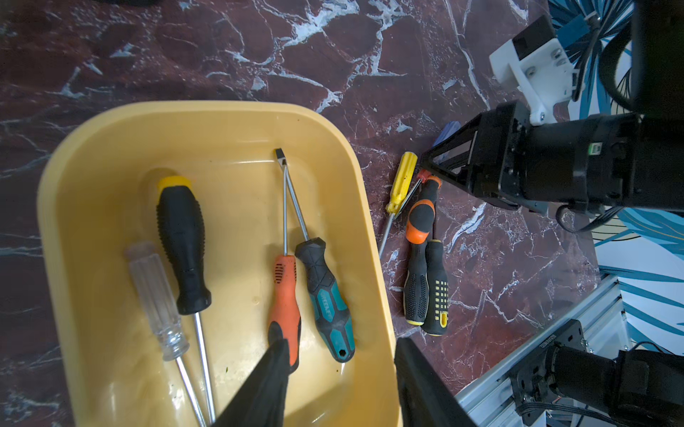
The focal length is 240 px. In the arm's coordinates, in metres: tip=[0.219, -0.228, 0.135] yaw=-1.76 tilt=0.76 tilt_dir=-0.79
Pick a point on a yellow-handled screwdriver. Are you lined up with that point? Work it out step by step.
Yellow-handled screwdriver: pixel (409, 159)
Going straight down, the gripper lands at: (278, 299)
Gap right in the image: about 0.138 m
Gap up in the image: about 0.126 m
Image right, in the arm's axes = (cos(yaw), sin(yaw)) = (cos(-1.76), sin(-1.76)) = (-0.188, -0.982)
Image up, in the arm's axes = (-sin(yaw), cos(yaw)) = (0.982, -0.188)
Move = gap right * image right + gap up * image up = 0.138 * (-0.188, -0.982) + 0.126 * (0.982, -0.188) = (0.098, -0.159) m
Target = tip + move = (0.219, -0.228) + (0.098, -0.159) = (0.317, -0.387) m
Distance to move = sqrt(0.098^2 + (-0.159)^2) = 0.187 m
Lined up (within 0.02 m)? 0.187 >= 0.02, so no
